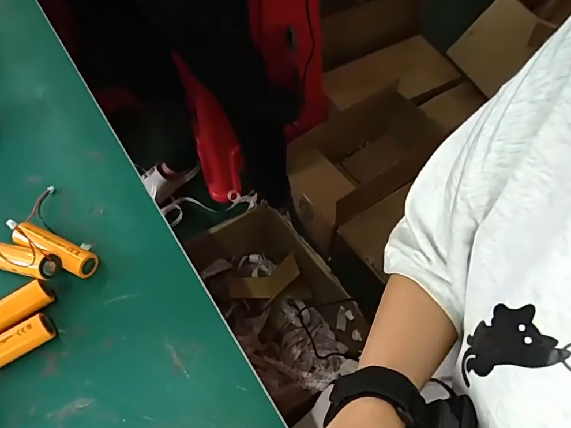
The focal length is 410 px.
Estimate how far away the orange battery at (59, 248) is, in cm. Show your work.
Edge pixels: (7, 223), (96, 270)
Physical size ≈ 8.5 cm
Size in the image = √((96 − 7)² + (270 − 223)²) = 101 px
Depth = focal length × physical size ÷ size in the image = 410 × 8.5 ÷ 101 = 34.5 cm
